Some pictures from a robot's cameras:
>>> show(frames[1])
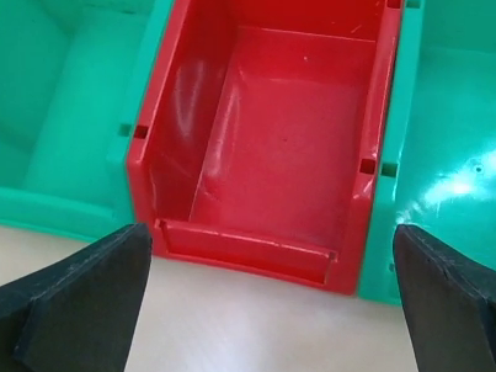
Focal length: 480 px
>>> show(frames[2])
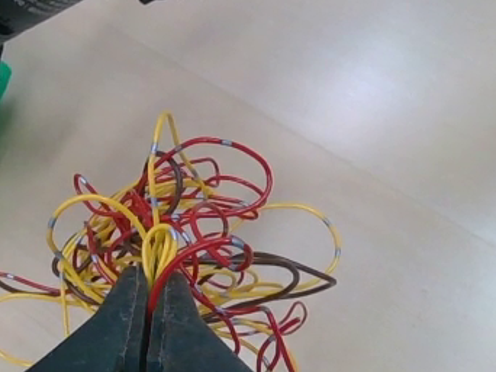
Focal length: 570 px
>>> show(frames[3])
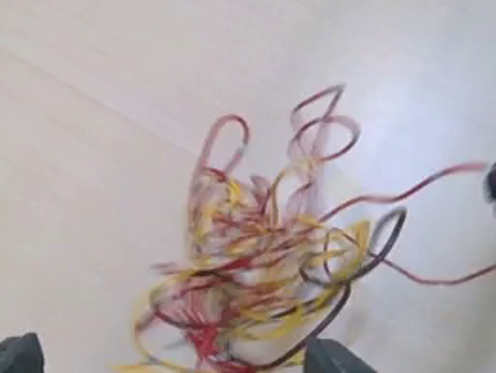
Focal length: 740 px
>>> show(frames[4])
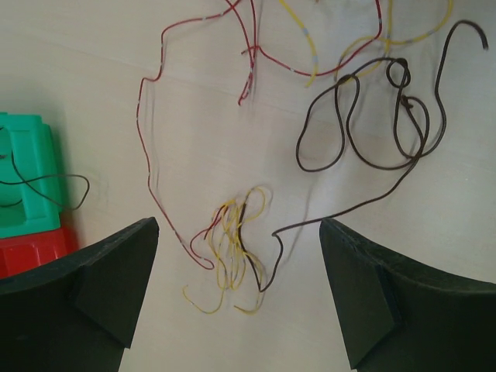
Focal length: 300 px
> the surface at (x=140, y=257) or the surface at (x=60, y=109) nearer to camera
The surface at (x=140, y=257) is closer to the camera.
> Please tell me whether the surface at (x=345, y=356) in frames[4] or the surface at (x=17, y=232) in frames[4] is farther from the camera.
Looks like the surface at (x=17, y=232) in frames[4].
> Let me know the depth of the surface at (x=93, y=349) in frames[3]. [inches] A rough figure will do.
Maybe 13 inches.
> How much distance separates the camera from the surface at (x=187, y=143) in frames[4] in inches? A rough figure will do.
It's 11 inches away.
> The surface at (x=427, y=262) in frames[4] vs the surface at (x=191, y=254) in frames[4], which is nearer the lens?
Looks like the surface at (x=427, y=262) in frames[4].
